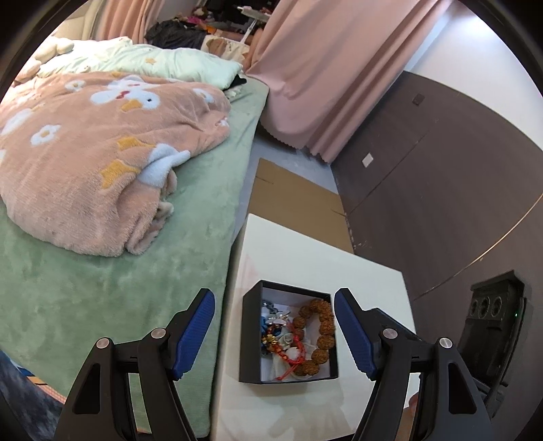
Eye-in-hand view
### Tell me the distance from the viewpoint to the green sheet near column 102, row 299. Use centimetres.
roughly 17.7 centimetres

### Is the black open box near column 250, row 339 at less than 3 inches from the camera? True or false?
false

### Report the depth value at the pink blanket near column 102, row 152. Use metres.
roughly 0.190 metres

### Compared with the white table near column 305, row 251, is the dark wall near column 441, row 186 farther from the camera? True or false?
true

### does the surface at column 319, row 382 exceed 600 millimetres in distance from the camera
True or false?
false

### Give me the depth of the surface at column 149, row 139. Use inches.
roughly 10.2 inches

